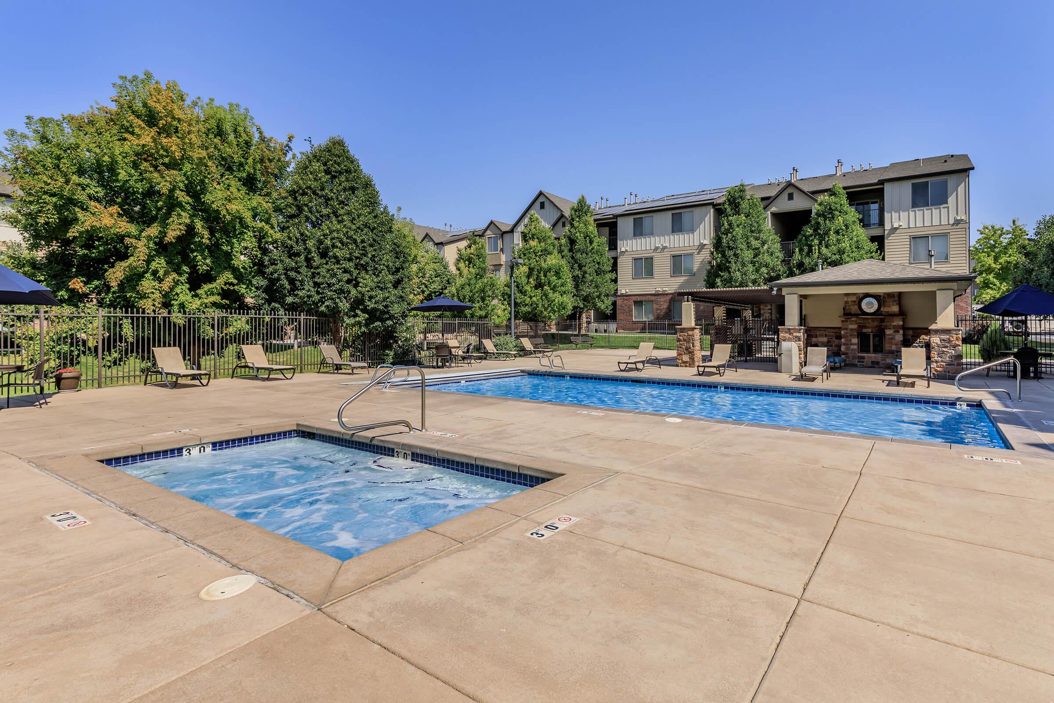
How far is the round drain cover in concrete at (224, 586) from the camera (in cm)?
296.8
